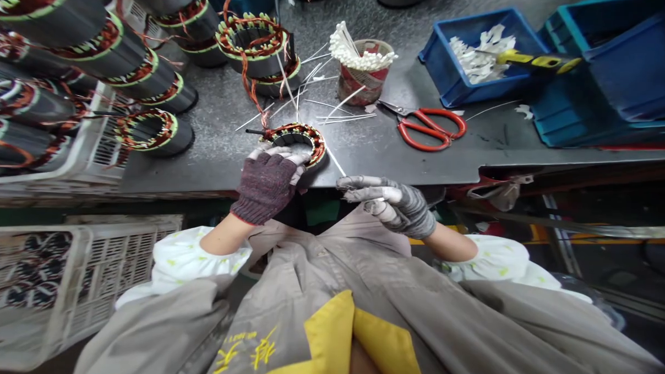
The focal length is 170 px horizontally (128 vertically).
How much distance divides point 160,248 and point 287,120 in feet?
1.192

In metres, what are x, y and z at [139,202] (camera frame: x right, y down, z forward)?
(-1.083, 0.116, 0.870)

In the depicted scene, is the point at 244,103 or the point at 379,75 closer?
the point at 379,75

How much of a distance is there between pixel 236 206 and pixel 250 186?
0.154 ft

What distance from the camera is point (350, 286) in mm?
229

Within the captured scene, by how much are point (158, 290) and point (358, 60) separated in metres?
0.472

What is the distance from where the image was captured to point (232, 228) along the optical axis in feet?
0.806

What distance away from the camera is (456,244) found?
26.9 cm

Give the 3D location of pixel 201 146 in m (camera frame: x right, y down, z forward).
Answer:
(-0.285, -0.115, 0.347)

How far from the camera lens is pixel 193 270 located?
21.6 centimetres

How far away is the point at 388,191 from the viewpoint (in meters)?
0.205

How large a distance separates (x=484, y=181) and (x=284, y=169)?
2.190ft

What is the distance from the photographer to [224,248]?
0.810 ft

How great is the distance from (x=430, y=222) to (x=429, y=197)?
656mm

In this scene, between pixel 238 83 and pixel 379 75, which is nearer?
pixel 379 75

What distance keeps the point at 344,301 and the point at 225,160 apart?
0.358 m

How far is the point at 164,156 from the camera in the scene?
0.337 meters

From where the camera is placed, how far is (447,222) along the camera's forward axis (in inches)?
43.71

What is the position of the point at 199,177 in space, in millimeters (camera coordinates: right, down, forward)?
(-275, -27, 332)

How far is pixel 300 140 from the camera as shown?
34.1 cm
